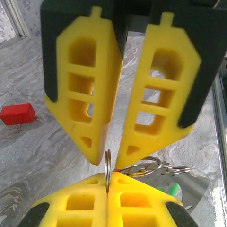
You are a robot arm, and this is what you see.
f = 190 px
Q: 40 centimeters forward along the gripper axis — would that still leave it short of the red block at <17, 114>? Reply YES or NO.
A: NO
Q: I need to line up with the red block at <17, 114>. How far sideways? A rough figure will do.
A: left: 18 centimeters
